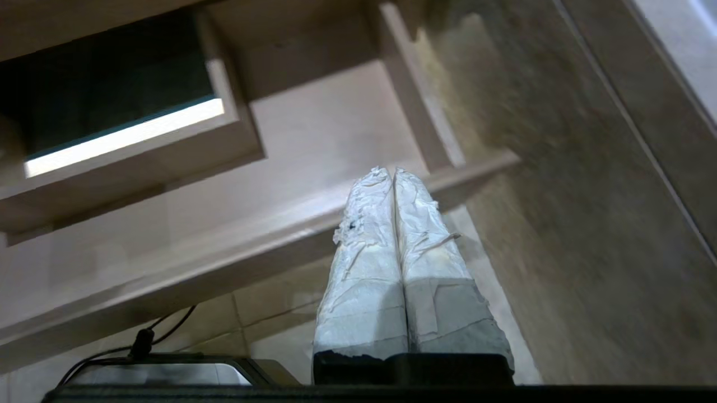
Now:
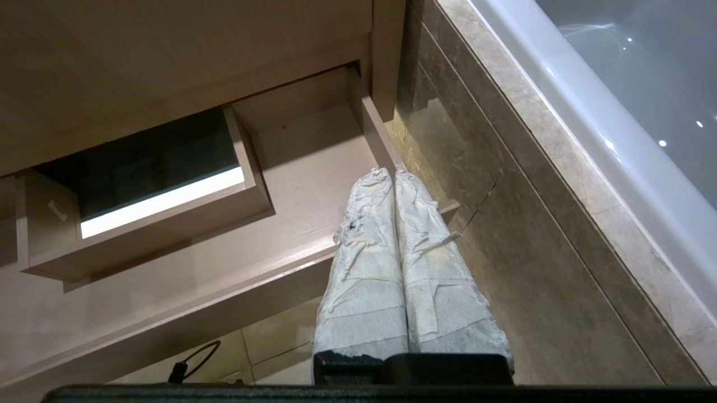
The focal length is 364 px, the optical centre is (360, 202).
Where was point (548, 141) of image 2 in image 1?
[690, 63]
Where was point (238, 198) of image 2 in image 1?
[218, 137]
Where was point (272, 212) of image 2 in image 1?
[262, 156]
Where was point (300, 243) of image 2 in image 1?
[297, 195]
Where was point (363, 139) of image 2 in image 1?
[380, 64]
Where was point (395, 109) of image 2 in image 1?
[420, 29]
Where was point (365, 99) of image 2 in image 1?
[386, 8]
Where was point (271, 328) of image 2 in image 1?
[265, 287]
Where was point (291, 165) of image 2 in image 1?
[287, 96]
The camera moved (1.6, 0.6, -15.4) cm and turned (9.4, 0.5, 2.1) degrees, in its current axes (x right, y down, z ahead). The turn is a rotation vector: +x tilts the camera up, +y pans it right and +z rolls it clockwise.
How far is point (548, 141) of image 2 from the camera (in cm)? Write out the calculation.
Same point in image 1: (690, 63)
Lens distortion: small
Corrected for the turn = (690, 63) rotated by (-9.4, -0.5, -2.1) degrees = (664, 118)
Shift in x = 664 − 548 = 116 px
Pixels from centre = 664 − 360 = 304 px
Depth = (focal length × move right − pixels from centre × move ahead) ÷ shift = (364 × 1.6 − 304 × (-15.4)) ÷ 116 = (582.4 − (-4681.6)) ÷ 116 = 5264 ÷ 116 = 45.4 cm
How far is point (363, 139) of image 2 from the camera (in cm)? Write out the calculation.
Same point in image 1: (380, 64)
Lens distortion: small
Corrected for the turn = (380, 64) rotated by (-9.4, -0.5, -2.1) degrees = (372, 128)
Shift in y = 128 − 139 = -11 px
Pixels from centre = 128 − 202 = -74 px
Depth = (focal length × move down − pixels from centre × move ahead) ÷ shift = (364 × 0.6 − (-74) × (-15.4)) ÷ (-11) = (218.4 − 1139.6) ÷ (-11) = -921.2 ÷ (-11) = 83.7 cm
